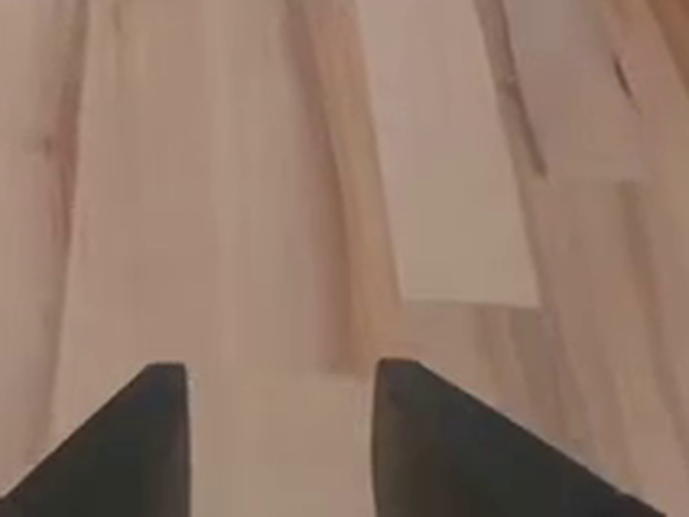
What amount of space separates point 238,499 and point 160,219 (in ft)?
0.283

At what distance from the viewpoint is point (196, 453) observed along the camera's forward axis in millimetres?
258

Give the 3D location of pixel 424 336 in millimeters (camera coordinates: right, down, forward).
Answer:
(20, 21, 294)

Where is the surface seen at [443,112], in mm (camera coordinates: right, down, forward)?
(31, -48, 350)

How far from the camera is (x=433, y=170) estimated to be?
333mm

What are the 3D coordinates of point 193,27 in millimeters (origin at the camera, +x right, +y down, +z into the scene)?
(-52, -78, 350)

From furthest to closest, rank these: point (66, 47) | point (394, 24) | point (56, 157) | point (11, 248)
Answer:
point (394, 24) > point (66, 47) > point (56, 157) > point (11, 248)

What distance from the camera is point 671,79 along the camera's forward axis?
0.383m

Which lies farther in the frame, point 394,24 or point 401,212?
point 394,24

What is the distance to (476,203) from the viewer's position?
1.076ft

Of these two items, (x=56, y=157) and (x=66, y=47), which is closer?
(x=56, y=157)

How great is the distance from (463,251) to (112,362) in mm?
109

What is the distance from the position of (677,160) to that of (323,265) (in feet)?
0.430

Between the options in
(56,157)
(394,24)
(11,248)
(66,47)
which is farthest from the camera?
(394,24)

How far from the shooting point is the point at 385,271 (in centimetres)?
30.5

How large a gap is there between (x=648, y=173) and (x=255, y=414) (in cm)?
16.0

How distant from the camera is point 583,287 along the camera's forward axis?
1.041 ft

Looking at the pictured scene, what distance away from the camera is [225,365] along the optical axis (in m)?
0.274

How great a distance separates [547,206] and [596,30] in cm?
9.3

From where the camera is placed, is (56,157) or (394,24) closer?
(56,157)

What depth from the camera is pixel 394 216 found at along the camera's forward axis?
31.8cm

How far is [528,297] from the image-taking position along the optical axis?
31.0cm

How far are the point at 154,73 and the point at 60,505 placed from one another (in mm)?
277
